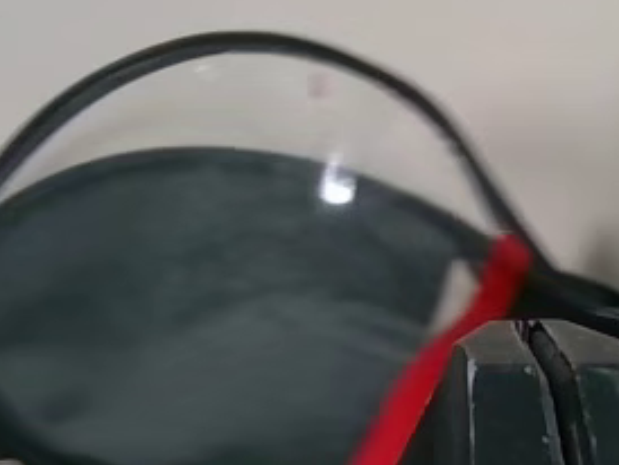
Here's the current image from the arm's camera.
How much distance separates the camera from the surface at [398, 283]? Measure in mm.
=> Maybe 273 mm.
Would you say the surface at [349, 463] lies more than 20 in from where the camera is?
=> no
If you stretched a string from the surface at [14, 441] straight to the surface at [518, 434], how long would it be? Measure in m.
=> About 0.188 m apart.
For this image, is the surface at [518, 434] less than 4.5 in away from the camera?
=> yes
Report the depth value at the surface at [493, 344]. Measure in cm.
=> Roughly 8.1 cm.
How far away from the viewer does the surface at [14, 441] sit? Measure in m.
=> It's roughly 0.230 m from the lens.
